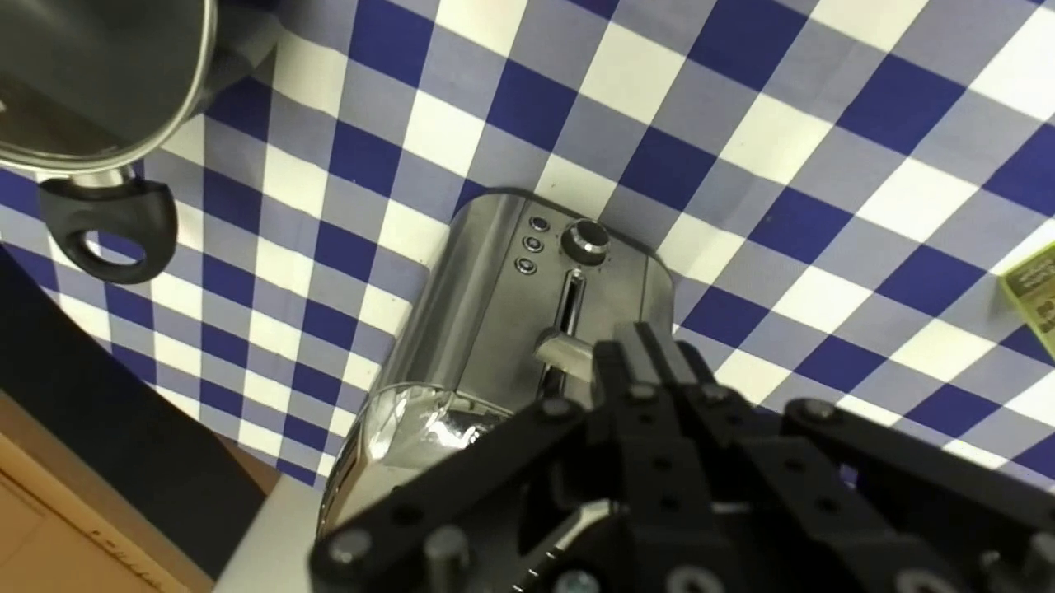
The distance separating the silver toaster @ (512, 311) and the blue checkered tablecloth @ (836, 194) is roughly 7.8 in.
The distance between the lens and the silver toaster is 12.0 in.
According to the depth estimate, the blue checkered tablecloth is 13.6 in from the camera.
